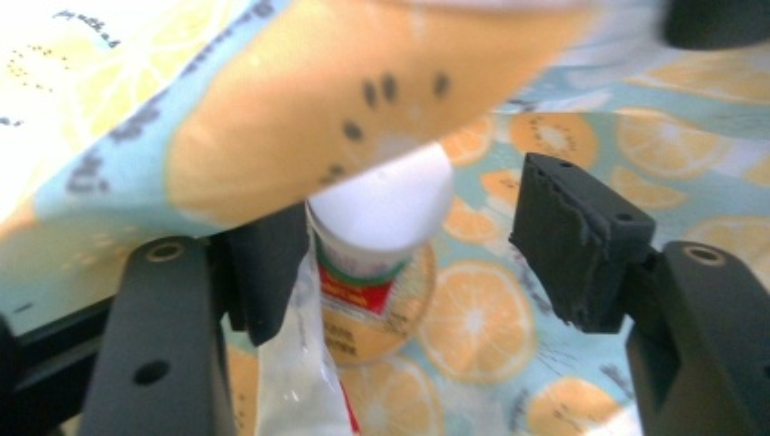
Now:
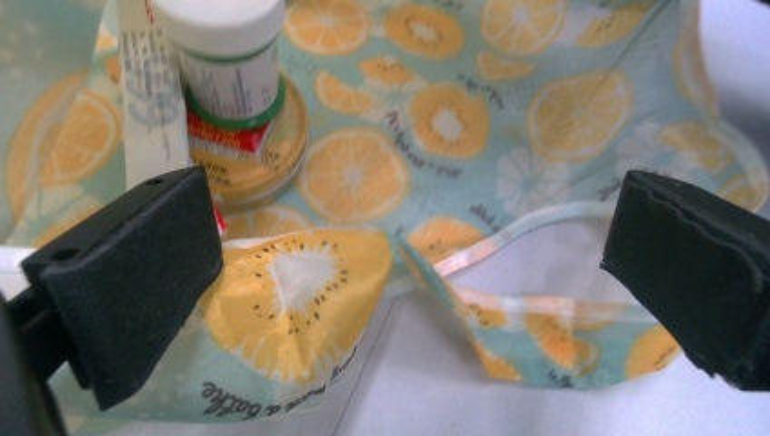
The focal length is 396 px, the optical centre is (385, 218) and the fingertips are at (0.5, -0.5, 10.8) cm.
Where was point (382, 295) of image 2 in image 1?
out of view
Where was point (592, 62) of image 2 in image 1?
[766, 205]
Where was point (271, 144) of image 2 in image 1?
[398, 304]
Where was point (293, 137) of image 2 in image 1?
[421, 294]
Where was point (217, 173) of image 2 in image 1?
[341, 338]
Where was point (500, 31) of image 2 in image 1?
[640, 144]
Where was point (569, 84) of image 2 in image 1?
[731, 226]
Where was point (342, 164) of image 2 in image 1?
[462, 307]
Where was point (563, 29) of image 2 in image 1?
[726, 157]
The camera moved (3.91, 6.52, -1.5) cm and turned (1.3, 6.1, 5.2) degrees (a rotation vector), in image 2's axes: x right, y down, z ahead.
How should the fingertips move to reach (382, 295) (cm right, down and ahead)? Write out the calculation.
Same point in image 1: out of view, so can't triangulate
Depth by eye ≈ 16.6 cm
Right of the camera = (x − centre x) × depth / focal length = (382 − 385) × 16.6 / 396 = -0.1 cm
Down from the camera = (y − centre y) × depth / focal length = (295 − 218) × 16.6 / 396 = 3.2 cm
From the fingertips = (right, down, depth) − fingertips = (-0.1, 3.2, 16.6) − (0.5, -0.5, 10.8) = (-0.6, 3.7, 5.8) cm
Between the fingers? no
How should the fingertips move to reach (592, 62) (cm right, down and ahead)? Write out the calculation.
Same point in image 1: (766, 205)
Lens distortion: small
Without the rotation = (766, 205) rotated by (-1.3, -6.1, -5.2) degrees = (690, 185)
Shift in y = 185 − 62 = 123 px
Pixels from centre = 185 − 218 = -33 px
Depth = (focal length × move down − pixels from centre × move ahead) / shift = (396 × 6.52 − (-33) × (-1.5)) / 123 = (2581.92 − 49.5) / 123 = 2532.42 / 123 = 20.6 cm
Right of the camera ≈ 10.9 cm
Down from the camera ≈ -8.2 cm
From the fingertips = (right, down, depth) − fingertips = (10.9, -8.2, 20.6) − (0.5, -0.5, 10.8) = (10.4, -7.7, 9.8) cm
Between the fingers? no
